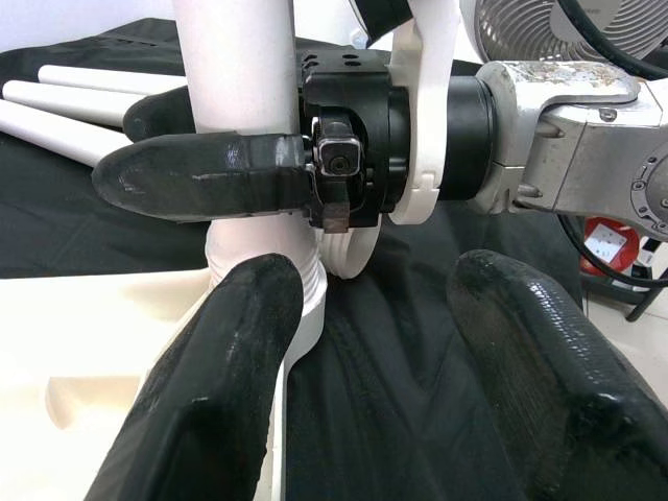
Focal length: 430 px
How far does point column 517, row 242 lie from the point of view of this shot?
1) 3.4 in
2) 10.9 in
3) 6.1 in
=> 2
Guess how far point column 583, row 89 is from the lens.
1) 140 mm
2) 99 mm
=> 1
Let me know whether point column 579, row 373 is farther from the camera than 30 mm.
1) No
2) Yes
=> 2
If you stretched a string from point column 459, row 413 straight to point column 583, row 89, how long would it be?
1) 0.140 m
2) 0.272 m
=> 1
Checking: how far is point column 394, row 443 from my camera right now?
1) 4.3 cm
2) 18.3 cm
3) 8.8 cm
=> 2
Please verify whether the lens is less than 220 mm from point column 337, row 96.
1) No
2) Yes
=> 2
